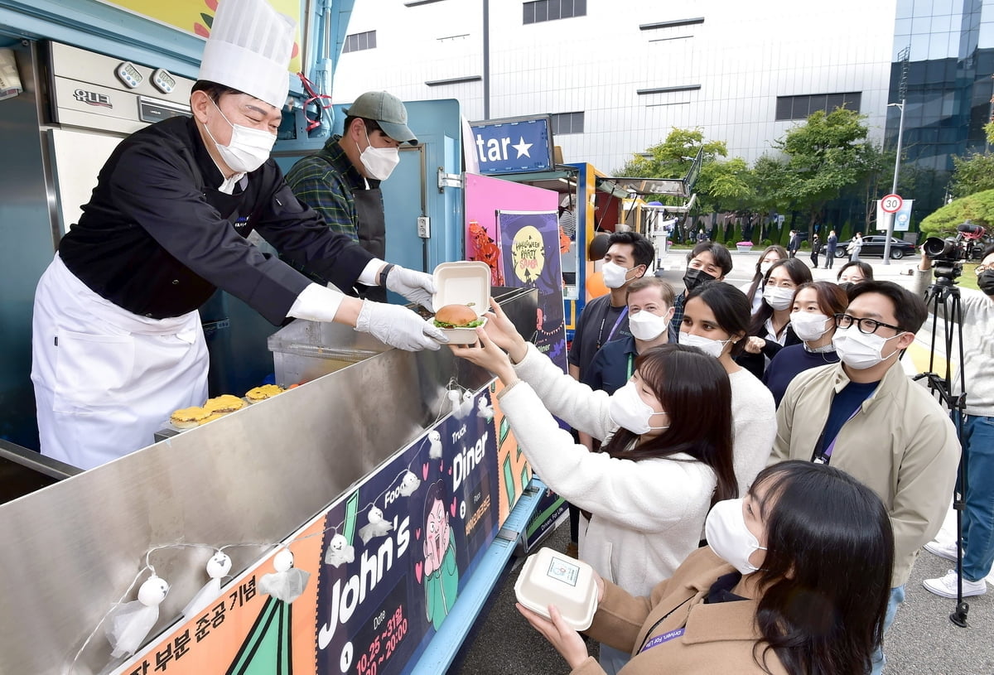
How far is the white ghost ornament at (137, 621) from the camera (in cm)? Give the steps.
Edge pixels: (163, 578), (111, 655)
Actual size ≈ 15.0 cm
Size in pixels = √((163 - 111)² + (655 - 578)²) = 93 px
Focal length ≈ 550 px
Depth = focal length × actual size / size in pixels = 550 × 15.0 / 93 = 88.7 cm
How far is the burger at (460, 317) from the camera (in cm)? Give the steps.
Edge pixels: (434, 317), (478, 316)
Actual size ≈ 14.9 cm
Size in pixels = √((478 - 434)² + (317 - 316)²) = 44 px
Depth = focal length × actual size / size in pixels = 550 × 14.9 / 44 = 186.2 cm
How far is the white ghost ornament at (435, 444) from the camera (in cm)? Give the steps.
Edge pixels: (434, 430), (436, 459)
Actual size ≈ 9.8 cm
Size in pixels = √((436 - 434)² + (459 - 430)²) = 29 px
Depth = focal length × actual size / size in pixels = 550 × 9.8 / 29 = 185.9 cm
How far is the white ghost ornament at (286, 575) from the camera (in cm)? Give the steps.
Edge pixels: (289, 550), (260, 594)
Actual size ≈ 10.7 cm
Size in pixels = √((289 - 260)² + (594 - 550)²) = 53 px
Depth = focal length × actual size / size in pixels = 550 × 10.7 / 53 = 111.0 cm
